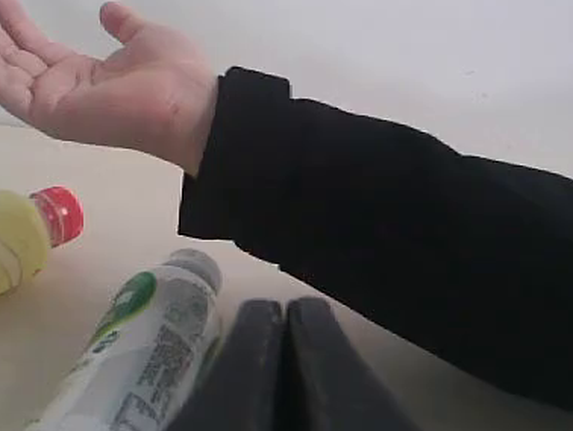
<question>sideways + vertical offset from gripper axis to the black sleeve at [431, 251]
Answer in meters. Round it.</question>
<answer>0.07 right, 0.09 down</answer>
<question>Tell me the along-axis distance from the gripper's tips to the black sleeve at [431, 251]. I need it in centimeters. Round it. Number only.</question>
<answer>19</answer>
